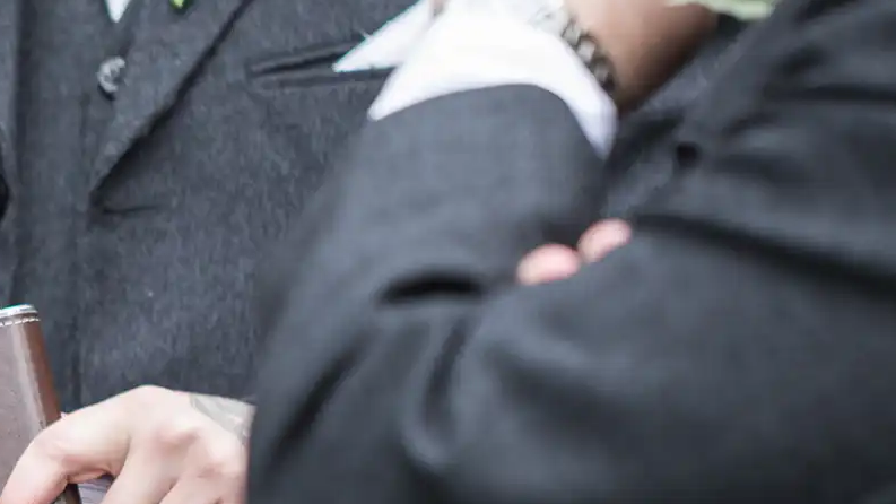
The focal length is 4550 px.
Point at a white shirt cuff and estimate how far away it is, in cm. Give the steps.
Pixel: (495, 67)
Opposite edges: (409, 58), (610, 98)
Span in pixels = √((610 - 409)² + (98 - 58)²) = 205 px
Actual span ≈ 6.6 cm
Depth = focal length · actual span / span in pixels = 4550 · 6.6 / 205 = 146.5 cm
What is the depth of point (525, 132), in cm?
144.0
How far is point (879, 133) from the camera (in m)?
1.344
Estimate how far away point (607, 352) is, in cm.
135.9
